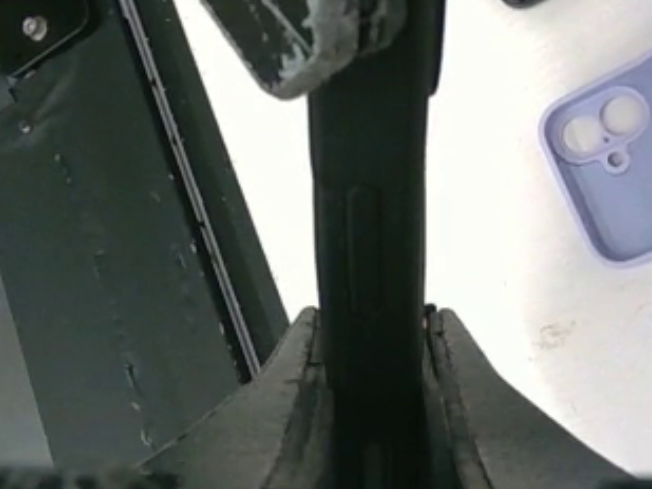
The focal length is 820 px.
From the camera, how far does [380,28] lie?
0.08 metres

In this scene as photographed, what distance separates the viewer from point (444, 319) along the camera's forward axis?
5.20 inches

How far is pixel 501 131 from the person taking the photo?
350 millimetres

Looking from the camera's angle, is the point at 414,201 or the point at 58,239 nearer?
the point at 414,201

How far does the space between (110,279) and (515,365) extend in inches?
8.69

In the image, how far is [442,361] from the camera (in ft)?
0.36

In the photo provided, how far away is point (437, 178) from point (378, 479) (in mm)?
262

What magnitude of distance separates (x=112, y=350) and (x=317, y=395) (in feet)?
1.18

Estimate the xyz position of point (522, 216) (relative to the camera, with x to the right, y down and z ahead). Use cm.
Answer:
(8.4, -1.2, 34.4)

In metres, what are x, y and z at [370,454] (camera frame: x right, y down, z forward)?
(0.006, 0.028, 0.110)

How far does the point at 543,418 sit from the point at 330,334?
0.03 meters

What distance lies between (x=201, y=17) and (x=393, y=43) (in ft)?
1.18

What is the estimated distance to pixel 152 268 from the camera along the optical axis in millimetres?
433

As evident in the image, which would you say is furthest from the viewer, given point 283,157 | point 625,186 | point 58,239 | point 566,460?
point 58,239

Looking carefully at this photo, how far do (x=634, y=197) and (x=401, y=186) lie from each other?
0.25m

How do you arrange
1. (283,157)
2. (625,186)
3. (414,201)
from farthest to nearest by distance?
(283,157), (625,186), (414,201)

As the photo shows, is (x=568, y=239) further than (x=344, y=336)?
Yes

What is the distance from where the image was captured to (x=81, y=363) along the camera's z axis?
450 millimetres

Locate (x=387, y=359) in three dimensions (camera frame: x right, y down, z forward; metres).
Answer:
(0.008, 0.015, 0.106)

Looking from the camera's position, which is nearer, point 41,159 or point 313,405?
point 313,405

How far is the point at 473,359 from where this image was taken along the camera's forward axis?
0.11 meters

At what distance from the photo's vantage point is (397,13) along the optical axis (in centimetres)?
8.5

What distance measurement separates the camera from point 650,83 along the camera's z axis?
12.63 inches
